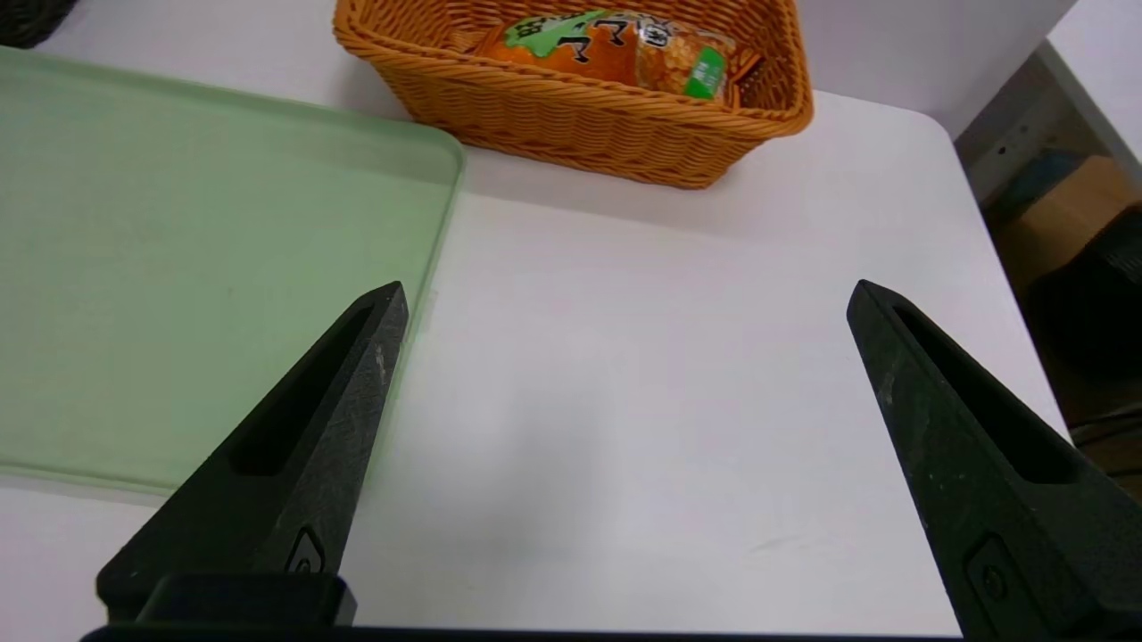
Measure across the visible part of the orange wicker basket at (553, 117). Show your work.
Actual size ~ 26.4 cm
Edges: (395, 94), (811, 94)
Apparent size = 811 - 395 = 416 px
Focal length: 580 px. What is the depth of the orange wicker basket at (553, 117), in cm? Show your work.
Distance = focal length * actual size / apparent size = 580 * 26.4 / 416 = 36.8 cm
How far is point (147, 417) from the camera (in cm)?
27.8
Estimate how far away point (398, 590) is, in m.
0.26
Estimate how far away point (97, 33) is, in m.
0.42
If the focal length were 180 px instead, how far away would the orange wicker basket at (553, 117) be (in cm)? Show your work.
Distance = focal length * actual size / apparent size = 180 * 26.4 / 416 = 11.4 cm
